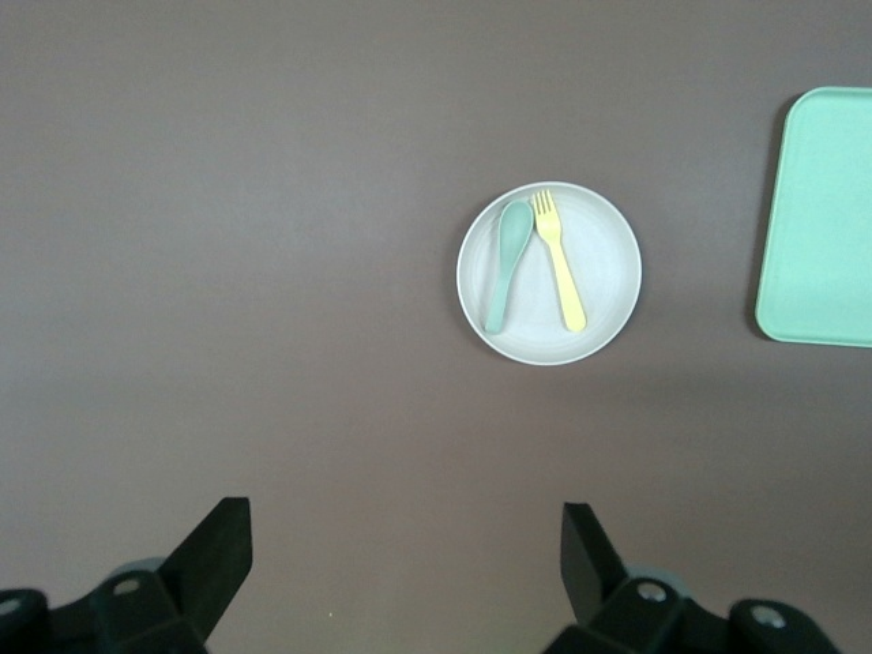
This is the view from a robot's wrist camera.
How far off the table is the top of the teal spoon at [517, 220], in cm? 2.0 cm
